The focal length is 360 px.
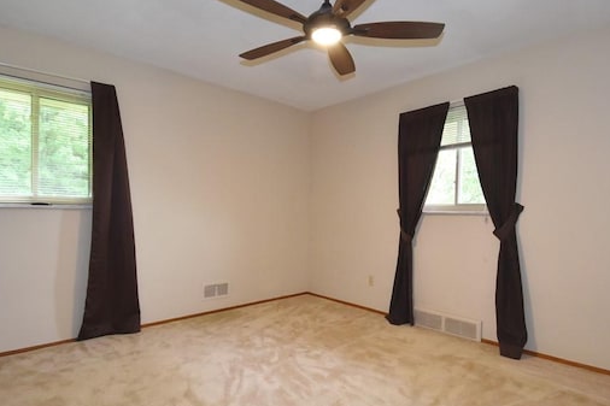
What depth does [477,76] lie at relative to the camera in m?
3.40

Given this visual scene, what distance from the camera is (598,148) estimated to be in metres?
2.72

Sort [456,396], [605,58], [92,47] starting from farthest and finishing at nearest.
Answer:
[92,47] → [605,58] → [456,396]

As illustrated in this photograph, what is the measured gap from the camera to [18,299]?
9.59ft

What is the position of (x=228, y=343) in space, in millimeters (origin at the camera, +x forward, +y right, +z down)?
(3158, -674, 1243)

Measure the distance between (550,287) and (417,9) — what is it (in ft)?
7.89

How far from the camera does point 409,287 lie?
3.76 meters

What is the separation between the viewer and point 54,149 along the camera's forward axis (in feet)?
10.4

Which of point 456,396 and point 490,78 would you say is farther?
point 490,78

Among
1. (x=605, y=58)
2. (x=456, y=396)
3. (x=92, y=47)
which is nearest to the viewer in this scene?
(x=456, y=396)

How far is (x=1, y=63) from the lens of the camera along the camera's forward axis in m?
2.87

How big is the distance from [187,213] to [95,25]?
188cm

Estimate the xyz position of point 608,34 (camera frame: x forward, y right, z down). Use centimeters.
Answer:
(270, 227, -126)

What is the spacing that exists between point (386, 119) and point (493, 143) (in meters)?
1.29

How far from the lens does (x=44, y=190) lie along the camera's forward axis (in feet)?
10.1

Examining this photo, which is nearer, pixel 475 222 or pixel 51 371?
pixel 51 371

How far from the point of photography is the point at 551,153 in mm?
2931

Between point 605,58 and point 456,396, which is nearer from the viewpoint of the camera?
point 456,396

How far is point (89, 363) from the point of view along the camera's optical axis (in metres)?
2.72

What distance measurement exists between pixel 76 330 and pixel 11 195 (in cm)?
127

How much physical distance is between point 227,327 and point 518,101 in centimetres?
342

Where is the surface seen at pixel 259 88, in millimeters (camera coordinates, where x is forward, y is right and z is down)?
(4254, -530, -1341)

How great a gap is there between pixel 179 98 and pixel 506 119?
3.20 meters
